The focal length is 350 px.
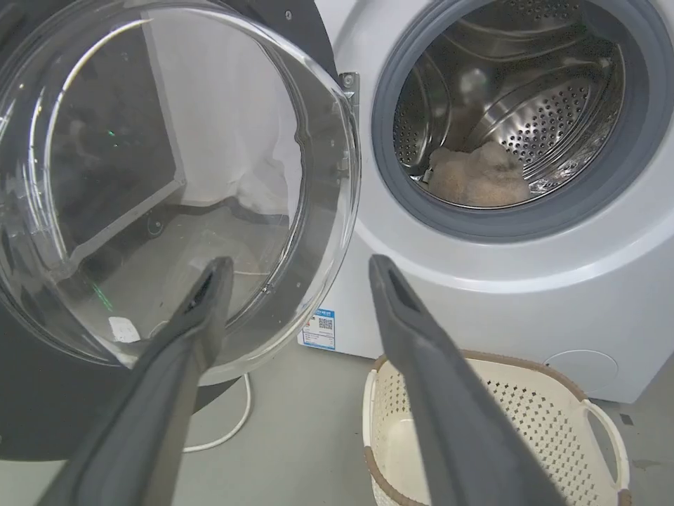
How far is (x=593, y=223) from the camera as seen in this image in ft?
1.592

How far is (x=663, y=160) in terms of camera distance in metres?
0.425

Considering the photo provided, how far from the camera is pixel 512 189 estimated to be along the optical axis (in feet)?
2.057

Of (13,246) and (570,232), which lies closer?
(13,246)

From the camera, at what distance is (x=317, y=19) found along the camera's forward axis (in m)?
0.332

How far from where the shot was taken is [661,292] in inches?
19.51

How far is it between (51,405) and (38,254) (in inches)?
4.42

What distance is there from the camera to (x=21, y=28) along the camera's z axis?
0.516ft

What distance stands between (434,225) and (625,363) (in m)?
0.388

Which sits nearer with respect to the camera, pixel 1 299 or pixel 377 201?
pixel 1 299

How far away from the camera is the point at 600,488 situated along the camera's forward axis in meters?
0.425

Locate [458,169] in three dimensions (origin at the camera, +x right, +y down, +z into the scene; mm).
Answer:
(244, -168, 704)

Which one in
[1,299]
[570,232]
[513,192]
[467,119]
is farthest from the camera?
[467,119]

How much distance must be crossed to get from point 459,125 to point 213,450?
0.844 metres

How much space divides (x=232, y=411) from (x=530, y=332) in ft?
1.798

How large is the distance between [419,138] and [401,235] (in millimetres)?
390

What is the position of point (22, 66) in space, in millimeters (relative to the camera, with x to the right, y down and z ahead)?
(-172, -103, 164)

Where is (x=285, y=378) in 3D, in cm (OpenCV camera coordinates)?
(-10.7, 26.1, 71.0)

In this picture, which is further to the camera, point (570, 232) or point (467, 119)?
point (467, 119)

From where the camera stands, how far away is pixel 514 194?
0.629 meters

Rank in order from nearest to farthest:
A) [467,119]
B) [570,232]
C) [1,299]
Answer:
[1,299] < [570,232] < [467,119]

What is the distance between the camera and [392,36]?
415 millimetres

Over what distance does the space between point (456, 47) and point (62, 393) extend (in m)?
0.851
